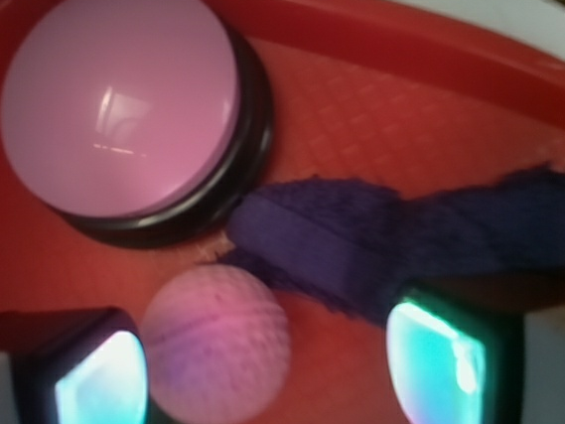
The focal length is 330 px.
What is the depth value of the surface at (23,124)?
The depth is 8.2 centimeters.

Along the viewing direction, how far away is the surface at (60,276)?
Around 11.2 centimeters.

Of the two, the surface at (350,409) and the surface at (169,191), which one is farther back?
It would be the surface at (350,409).

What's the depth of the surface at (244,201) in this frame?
The surface at (244,201) sits about 9.9 centimeters away.

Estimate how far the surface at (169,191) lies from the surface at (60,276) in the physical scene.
roughly 6.8 centimeters

